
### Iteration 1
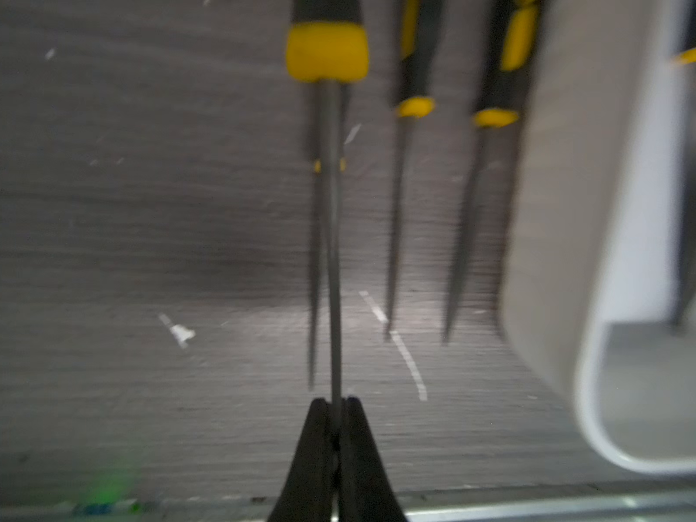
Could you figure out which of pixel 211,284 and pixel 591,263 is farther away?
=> Pixel 211,284.
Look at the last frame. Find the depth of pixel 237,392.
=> I'd estimate 0.159 m.

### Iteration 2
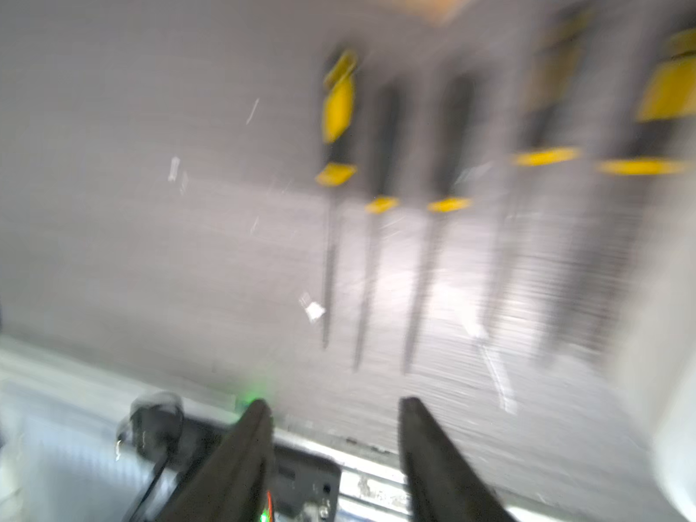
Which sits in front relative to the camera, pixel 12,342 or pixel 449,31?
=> The nearer one is pixel 449,31.
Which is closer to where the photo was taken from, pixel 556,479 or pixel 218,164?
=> The closer one is pixel 218,164.

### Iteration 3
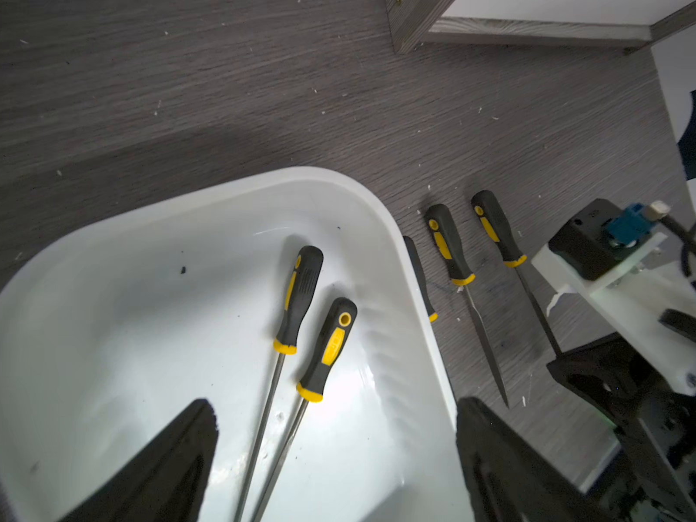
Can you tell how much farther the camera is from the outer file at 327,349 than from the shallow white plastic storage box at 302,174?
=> Close to 0.056 m.
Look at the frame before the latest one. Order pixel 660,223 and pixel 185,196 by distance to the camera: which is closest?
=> That would be pixel 660,223.

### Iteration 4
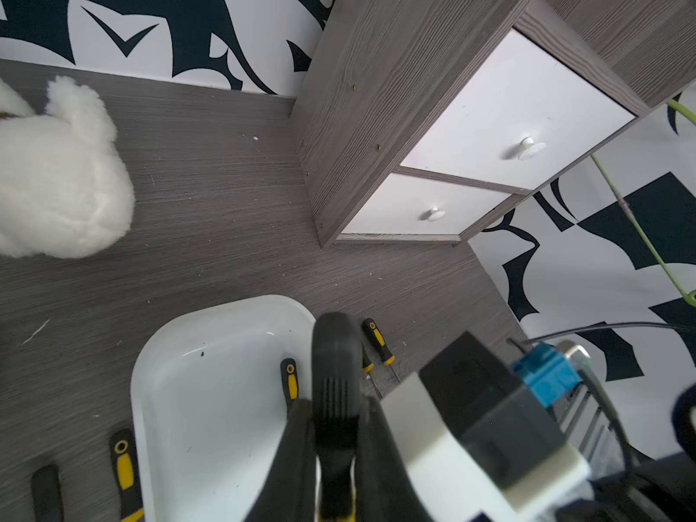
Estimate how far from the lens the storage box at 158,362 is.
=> Its depth is about 0.252 m.
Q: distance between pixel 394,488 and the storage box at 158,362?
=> Just about 0.268 m.
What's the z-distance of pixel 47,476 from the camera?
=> Looks like 0.198 m.
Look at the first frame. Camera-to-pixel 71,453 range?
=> I'd estimate 0.149 m.
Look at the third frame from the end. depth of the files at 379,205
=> The files at 379,205 sits about 0.169 m away.
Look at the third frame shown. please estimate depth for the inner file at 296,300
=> The depth is 0.165 m.
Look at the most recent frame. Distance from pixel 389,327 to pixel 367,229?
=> That's roughly 0.142 m.
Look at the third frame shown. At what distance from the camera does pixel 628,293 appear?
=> Close to 0.165 m.
